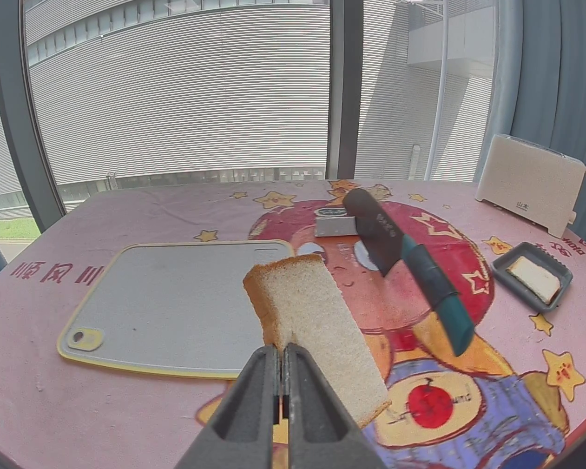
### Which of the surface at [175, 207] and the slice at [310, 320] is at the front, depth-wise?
The slice at [310, 320].

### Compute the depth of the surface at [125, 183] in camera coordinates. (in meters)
0.948 m.

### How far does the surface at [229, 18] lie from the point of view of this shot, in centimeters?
63.1 cm.

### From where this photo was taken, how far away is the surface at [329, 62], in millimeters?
737 mm.

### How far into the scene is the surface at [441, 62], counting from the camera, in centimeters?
70.1 cm.

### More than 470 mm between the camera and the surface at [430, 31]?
Yes.

